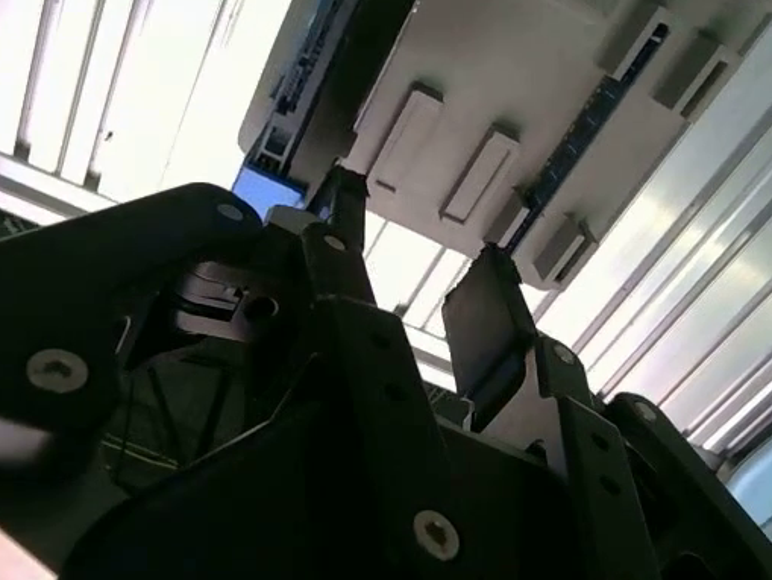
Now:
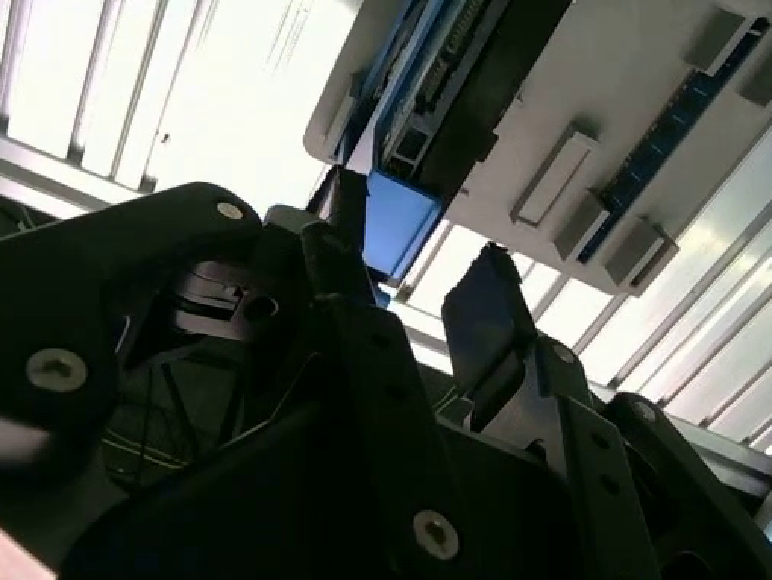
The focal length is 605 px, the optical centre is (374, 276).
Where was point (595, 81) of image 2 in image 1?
[513, 83]
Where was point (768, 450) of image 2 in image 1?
[706, 443]
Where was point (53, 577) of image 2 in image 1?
on the gripper
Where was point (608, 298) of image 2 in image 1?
[542, 294]
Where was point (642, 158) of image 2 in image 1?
[560, 158]
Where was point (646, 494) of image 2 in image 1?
on the gripper
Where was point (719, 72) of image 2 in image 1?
[625, 76]
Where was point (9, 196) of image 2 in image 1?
out of view
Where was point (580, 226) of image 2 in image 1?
[505, 223]
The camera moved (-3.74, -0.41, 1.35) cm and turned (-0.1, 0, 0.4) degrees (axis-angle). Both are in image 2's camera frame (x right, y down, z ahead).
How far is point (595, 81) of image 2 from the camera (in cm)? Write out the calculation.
Match in image 1: (513, 83)
Lens distortion: small
Corrected for the turn = (513, 83) rotated by (0.1, 0, -0.4) degrees = (512, 81)
Disparity in x = 512 - 595 = -83 px
Pixels from centre = 512 - 374 = 138 px
Depth = (focal length · move right - pixels from centre · move ahead) / disparity = (605 · (-3.74) - 138 · 1.35) / (-83) = (-2262.7 - 186.3) / (-83) = -2449 / (-83) = 29.5 cm
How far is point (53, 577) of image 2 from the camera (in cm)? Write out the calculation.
Match in image 1: it moves with the camera, so can't triangulate
Estimated depth ≈ 5.5 cm
